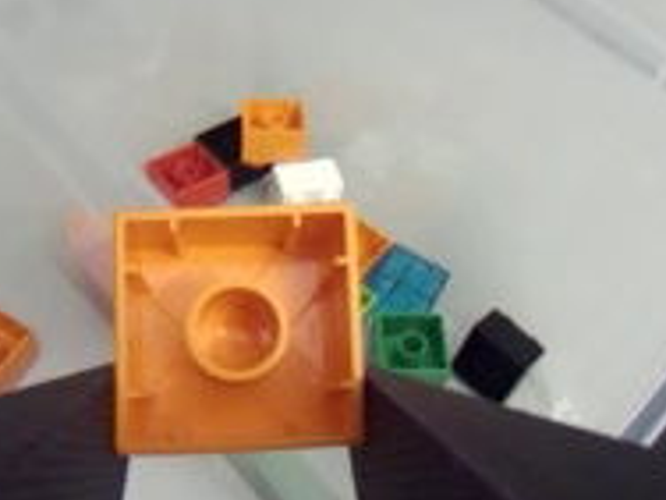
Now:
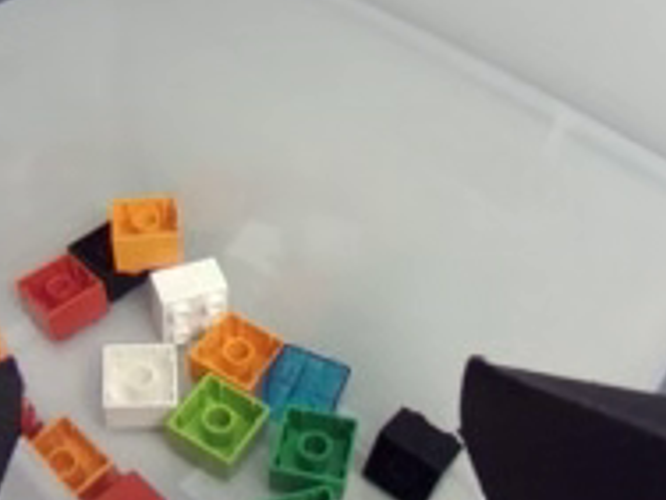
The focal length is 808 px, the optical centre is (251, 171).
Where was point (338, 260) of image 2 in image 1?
[450, 170]
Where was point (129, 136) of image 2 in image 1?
[261, 42]
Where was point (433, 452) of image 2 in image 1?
[519, 350]
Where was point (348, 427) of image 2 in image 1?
[439, 328]
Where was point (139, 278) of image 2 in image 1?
[263, 170]
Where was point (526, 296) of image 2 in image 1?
[619, 214]
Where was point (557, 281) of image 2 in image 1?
[649, 203]
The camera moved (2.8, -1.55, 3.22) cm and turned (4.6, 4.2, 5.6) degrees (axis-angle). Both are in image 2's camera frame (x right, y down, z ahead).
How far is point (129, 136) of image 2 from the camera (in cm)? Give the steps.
Match in image 1: (261, 42)
Lens distortion: small
Corrected for the turn = (261, 42) rotated by (-4.6, -4.2, -5.6) degrees = (193, 110)
Parallax in x = 193 - 129 = 64 px
Pixels from centre = 193 - 251 = -58 px
Depth = (focal length · move right - pixels from centre · move ahead) / parallax = (808 · 2.8 - (-58) · 3.22) / 64 = (2262.4 - (-186.76)) / 64 = 2449.16 / 64 = 38.3 cm
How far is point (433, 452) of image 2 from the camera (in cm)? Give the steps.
Match in image 1: (519, 350)
Lens distortion: too large to triangulate
Depth by eye ≈ 30.0 cm
